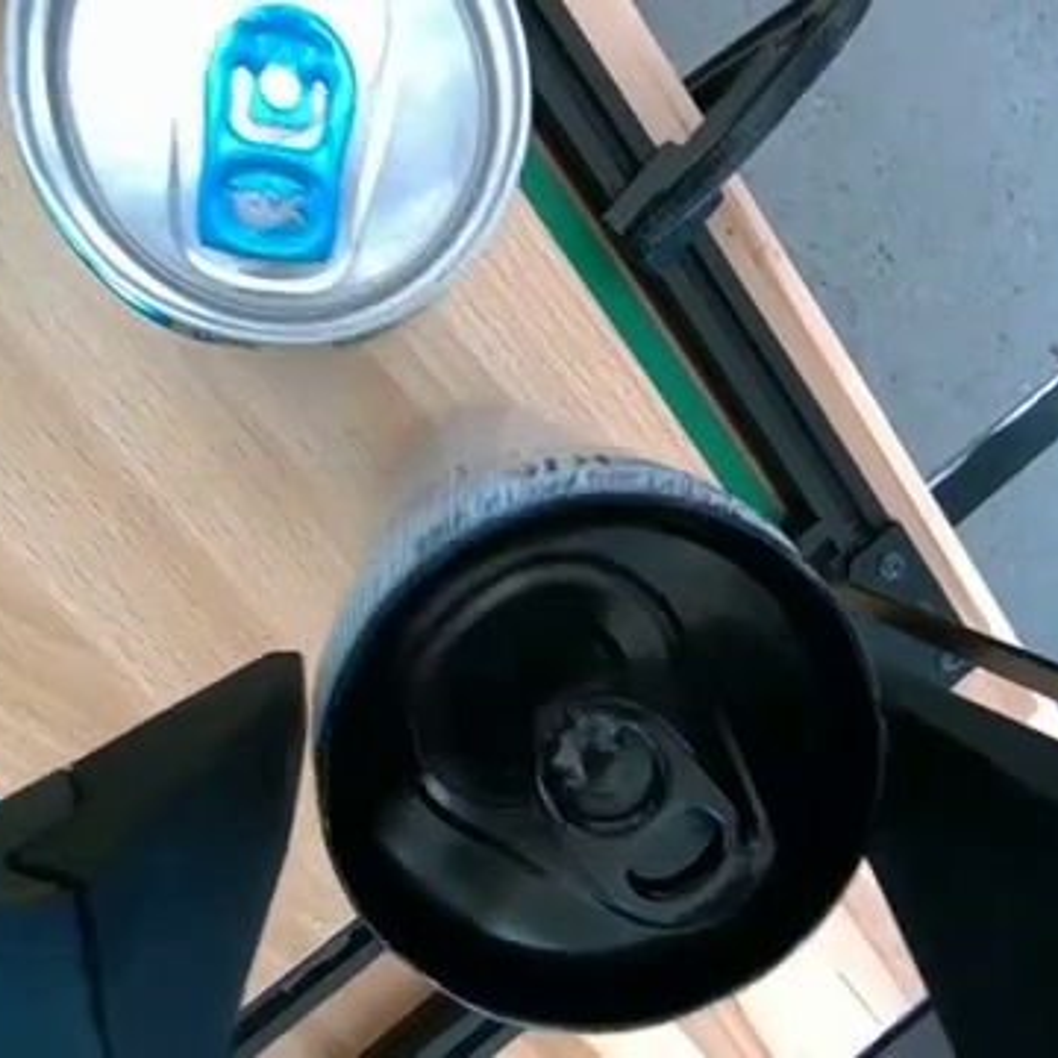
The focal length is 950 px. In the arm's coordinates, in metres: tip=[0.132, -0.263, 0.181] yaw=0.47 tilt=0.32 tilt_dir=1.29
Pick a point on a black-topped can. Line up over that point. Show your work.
Black-topped can: at (592, 750)
Going straight down, the gripper lands at: (576, 696)
Offset right in the picture ≈ -0.006 m
Offset up in the picture ≈ 0.003 m
Picture right, in the arm's axes = (cos(yaw), sin(yaw)) = (cos(0.47), sin(0.47)) = (0.892, 0.453)
Picture up, in the arm's axes = (-sin(yaw), cos(yaw)) = (-0.453, 0.892)
Move = offset right × picture right + offset up × picture up = -0.006 × (0.892, 0.453) + 0.003 × (-0.453, 0.892) = (-0.007, 0.000) m
Target = tip + move = (0.132, -0.263) + (-0.007, 0.000) = (0.125, -0.263) m
Length of the move = √((-0.007)² + 0.000²) = 0.007 m
Lined up already (within 0.02 m)? 0.007 < 0.02, so yes
